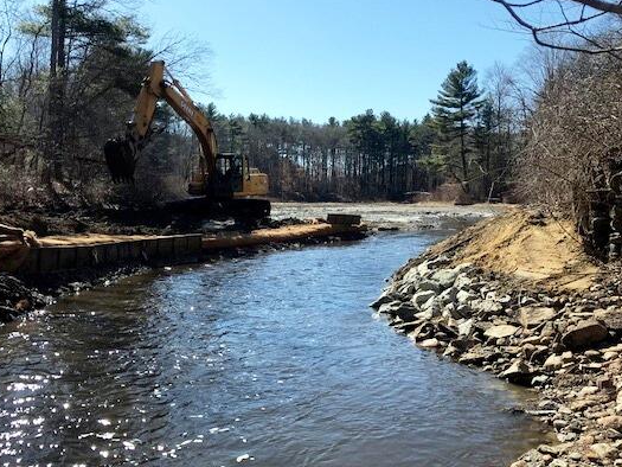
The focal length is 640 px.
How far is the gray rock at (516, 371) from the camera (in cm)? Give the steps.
Edge pixels: (499, 374), (532, 374)
Physical size ≈ 36.2 cm
Size in pixels = 532 - 499 = 33 px
Distance = focal length * physical size / size in pixels = 640 * 36.2 / 33 = 702.1 cm
